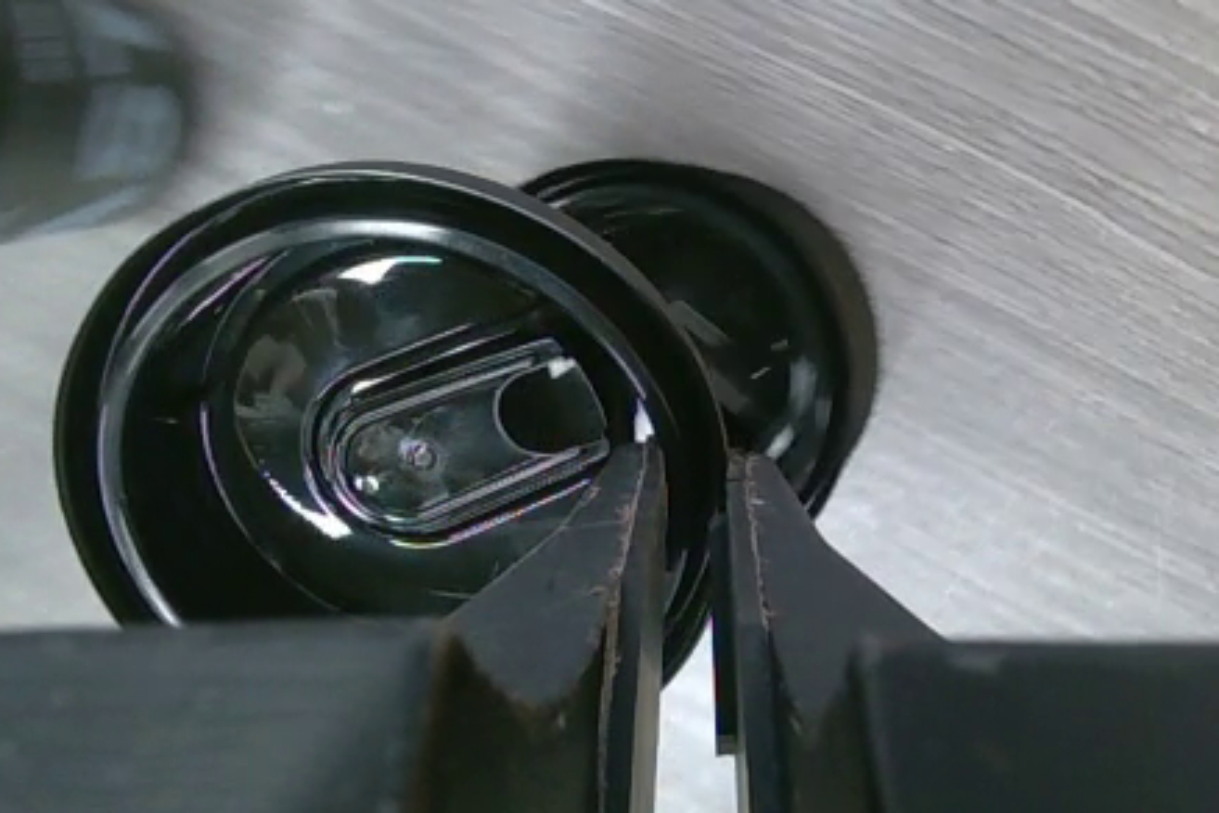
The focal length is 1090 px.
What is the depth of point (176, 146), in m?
0.285
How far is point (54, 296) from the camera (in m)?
0.306
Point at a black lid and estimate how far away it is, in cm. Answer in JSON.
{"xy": [346, 388], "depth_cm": 15.0}
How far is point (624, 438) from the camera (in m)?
0.156
